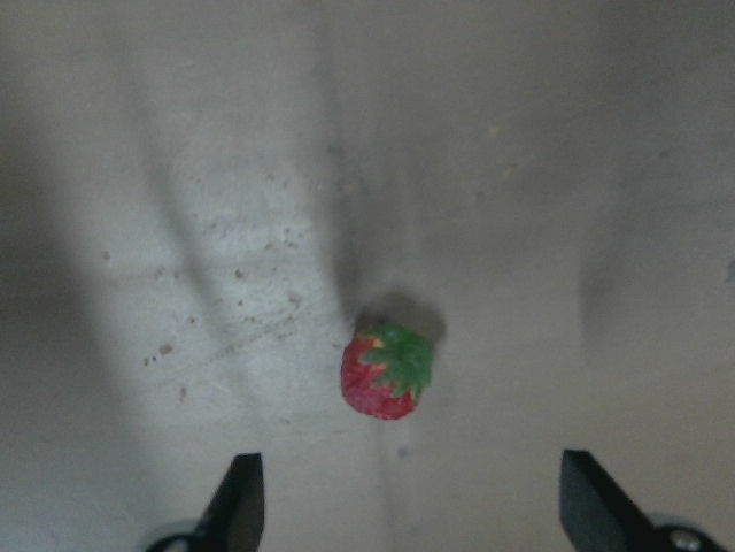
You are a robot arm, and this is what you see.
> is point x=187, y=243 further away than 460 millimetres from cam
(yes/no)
No.
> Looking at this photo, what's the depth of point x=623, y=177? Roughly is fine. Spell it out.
One hundred seventy-seven millimetres.
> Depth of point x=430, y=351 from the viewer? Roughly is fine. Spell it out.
One hundred ninety-four millimetres.
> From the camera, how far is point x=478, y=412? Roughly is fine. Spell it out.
Two hundred seven millimetres.
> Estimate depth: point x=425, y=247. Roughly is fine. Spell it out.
One hundred eighty-five millimetres.
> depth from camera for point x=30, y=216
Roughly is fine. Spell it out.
One hundred eighty-three millimetres.
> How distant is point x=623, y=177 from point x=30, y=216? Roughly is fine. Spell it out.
Two hundred one millimetres.
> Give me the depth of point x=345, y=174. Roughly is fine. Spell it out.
One hundred seventy-seven millimetres.
